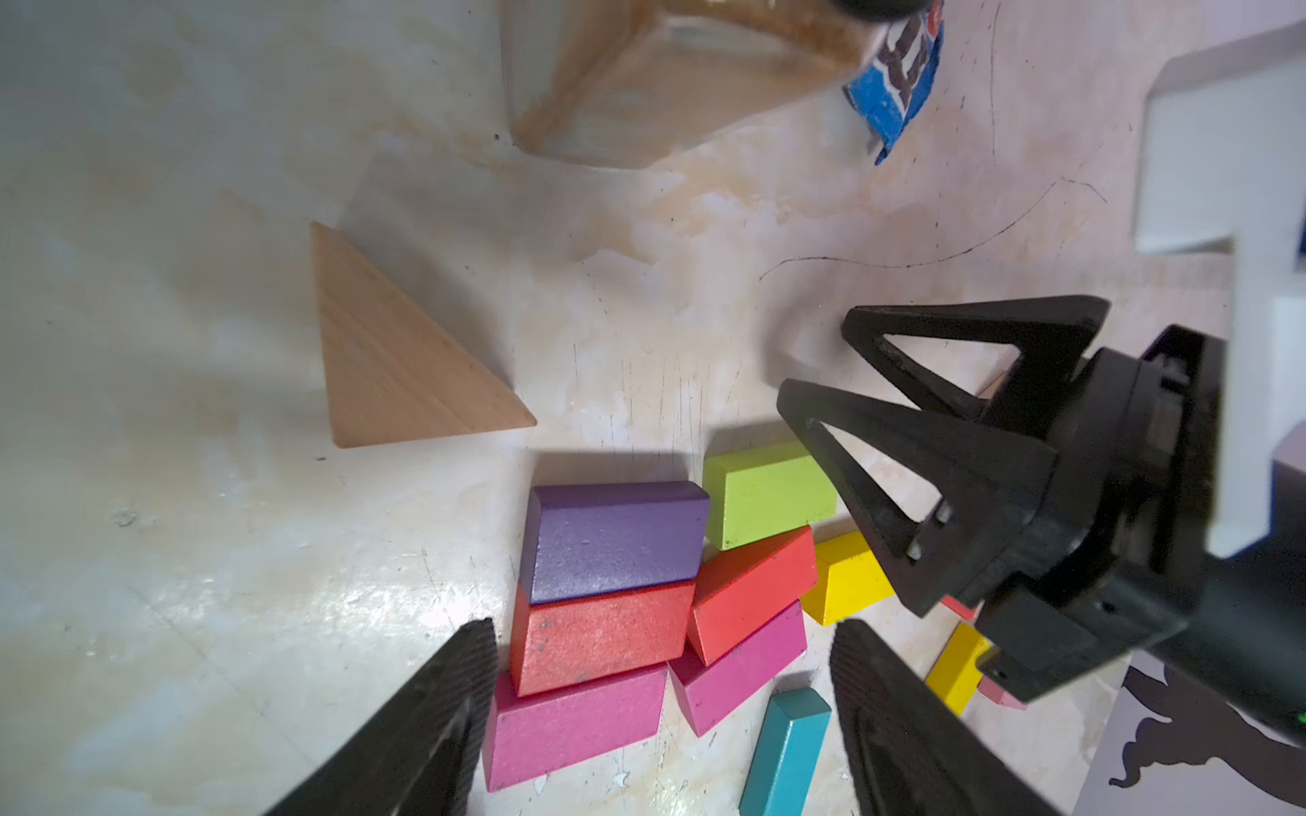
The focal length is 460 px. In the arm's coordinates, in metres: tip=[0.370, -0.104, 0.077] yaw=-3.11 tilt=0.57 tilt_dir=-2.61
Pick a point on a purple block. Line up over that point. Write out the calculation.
Purple block: pixel (609, 536)
Where the gripper would land: (574, 537)
Error right in the picture ≈ 0.012 m
Error up in the picture ≈ -0.003 m
Picture right, in the arm's axes = (cos(yaw), sin(yaw)) = (cos(-3.11), sin(-3.11)) = (-1.000, -0.032)
Picture up, in the arm's axes = (-sin(yaw), cos(yaw)) = (0.032, -1.000)
Move = error right × picture right + error up × picture up = 0.012 × (-1.000, -0.032) + (-0.003) × (0.032, -1.000) = (-0.012, 0.003) m
Goal = tip + move = (0.370, -0.104) + (-0.012, 0.003) = (0.358, -0.101) m
Length of the move = √((-0.012)² + 0.003²) = 0.012 m
Lined up before the move (within 0.02 m)? 0.012 < 0.02, so yes
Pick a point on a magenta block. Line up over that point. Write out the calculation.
Magenta block: pixel (714, 687)
Where the gripper would land: (574, 537)
Error right in the picture ≈ 0.056 m
Error up in the picture ≈ -0.077 m
Picture right, in the arm's axes = (cos(yaw), sin(yaw)) = (cos(-3.11), sin(-3.11)) = (-1.000, -0.032)
Picture up, in the arm's axes = (-sin(yaw), cos(yaw)) = (0.032, -1.000)
Move = error right × picture right + error up × picture up = 0.056 × (-1.000, -0.032) + (-0.077) × (0.032, -1.000) = (-0.058, 0.075) m
Goal = tip + move = (0.370, -0.104) + (-0.058, 0.075) = (0.312, -0.029) m
Length of the move = √((-0.058)² + 0.075²) = 0.095 m
Lined up before the move (within 0.02 m)? 0.095 ≥ 0.02, so no
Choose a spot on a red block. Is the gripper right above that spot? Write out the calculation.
Red block: pixel (759, 576)
Where the gripper would land: (574, 537)
Error right in the picture ≈ 0.075 m
Error up in the picture ≈ -0.036 m
Picture right, in the arm's axes = (cos(yaw), sin(yaw)) = (cos(-3.11), sin(-3.11)) = (-1.000, -0.032)
Picture up, in the arm's axes = (-sin(yaw), cos(yaw)) = (0.032, -1.000)
Move = error right × picture right + error up × picture up = 0.075 × (-1.000, -0.032) + (-0.036) × (0.032, -1.000) = (-0.076, 0.034) m
Goal = tip + move = (0.370, -0.104) + (-0.076, 0.034) = (0.294, -0.070) m
Length of the move = √((-0.076)² + 0.034²) = 0.083 m
Lined up (within 0.02 m)? 0.083 ≥ 0.02, so no
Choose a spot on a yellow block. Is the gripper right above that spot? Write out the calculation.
Yellow block: pixel (854, 585)
Where the gripper would land: (574, 537)
Error right in the picture ≈ 0.134 m
Error up in the picture ≈ -0.058 m
Picture right, in the arm's axes = (cos(yaw), sin(yaw)) = (cos(-3.11), sin(-3.11)) = (-1.000, -0.032)
Picture up, in the arm's axes = (-sin(yaw), cos(yaw)) = (0.032, -1.000)
Move = error right × picture right + error up × picture up = 0.134 × (-1.000, -0.032) + (-0.058) × (0.032, -1.000) = (-0.136, 0.054) m
Goal = tip + move = (0.370, -0.104) + (-0.136, 0.054) = (0.234, -0.050) m
Length of the move = √((-0.136)² + 0.054²) = 0.146 m
Lined up (within 0.02 m)? 0.146 ≥ 0.02, so no
